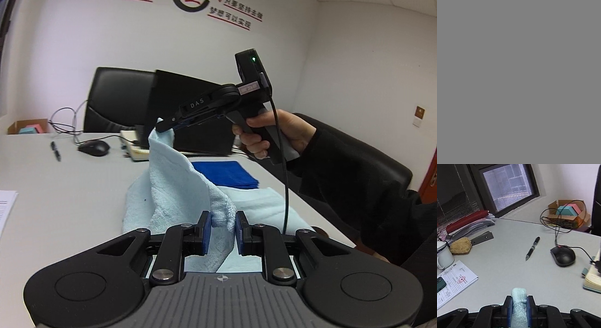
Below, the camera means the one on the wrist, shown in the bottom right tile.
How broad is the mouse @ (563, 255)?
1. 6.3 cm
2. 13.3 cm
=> 1
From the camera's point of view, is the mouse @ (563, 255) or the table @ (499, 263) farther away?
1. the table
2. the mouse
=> 1
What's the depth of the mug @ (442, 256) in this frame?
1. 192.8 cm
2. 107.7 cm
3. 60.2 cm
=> 3
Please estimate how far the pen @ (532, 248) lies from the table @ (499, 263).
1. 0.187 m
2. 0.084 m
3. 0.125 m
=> 3
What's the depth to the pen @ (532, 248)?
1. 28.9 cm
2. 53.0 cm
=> 2
